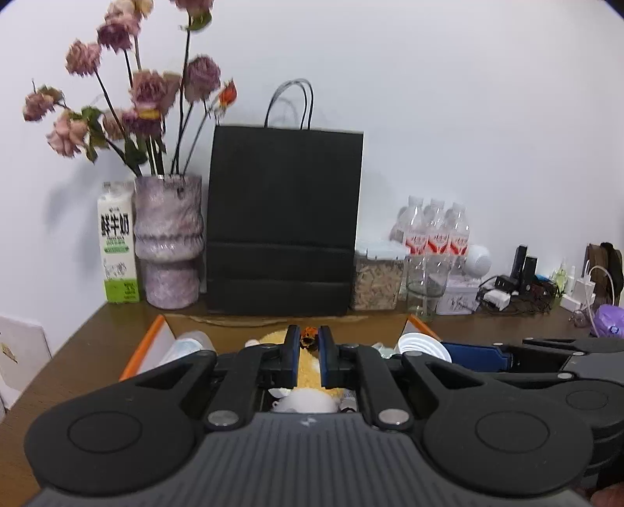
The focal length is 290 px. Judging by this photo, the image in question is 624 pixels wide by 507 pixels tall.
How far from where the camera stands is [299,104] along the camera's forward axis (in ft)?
1.72

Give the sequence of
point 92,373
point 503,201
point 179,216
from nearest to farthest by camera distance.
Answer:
point 92,373 < point 179,216 < point 503,201

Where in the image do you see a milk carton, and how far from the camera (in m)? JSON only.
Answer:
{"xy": [117, 246], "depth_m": 0.456}

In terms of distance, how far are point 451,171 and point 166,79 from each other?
606 mm

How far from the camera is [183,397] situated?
0.210 ft

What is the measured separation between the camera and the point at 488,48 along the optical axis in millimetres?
512

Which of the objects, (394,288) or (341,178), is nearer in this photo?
(341,178)

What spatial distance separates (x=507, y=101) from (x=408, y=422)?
2.821 feet

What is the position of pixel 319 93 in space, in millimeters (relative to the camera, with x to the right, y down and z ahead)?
(20, -341, 520)

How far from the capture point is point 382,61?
20.07 inches

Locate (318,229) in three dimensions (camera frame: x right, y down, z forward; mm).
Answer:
(14, -53, 484)

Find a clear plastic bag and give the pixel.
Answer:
(187,345)

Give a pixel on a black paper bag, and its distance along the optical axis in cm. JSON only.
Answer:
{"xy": [285, 222], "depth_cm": 47.7}

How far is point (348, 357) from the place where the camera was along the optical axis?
0.338 feet

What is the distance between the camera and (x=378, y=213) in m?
0.61

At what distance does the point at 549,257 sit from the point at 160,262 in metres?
1.08

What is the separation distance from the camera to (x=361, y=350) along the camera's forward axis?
0.10m

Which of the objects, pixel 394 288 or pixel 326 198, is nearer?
pixel 326 198

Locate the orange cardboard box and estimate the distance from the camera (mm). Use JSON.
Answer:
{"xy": [146, 345], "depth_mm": 259}

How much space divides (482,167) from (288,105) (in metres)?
0.49

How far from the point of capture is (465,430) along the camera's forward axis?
0.161ft
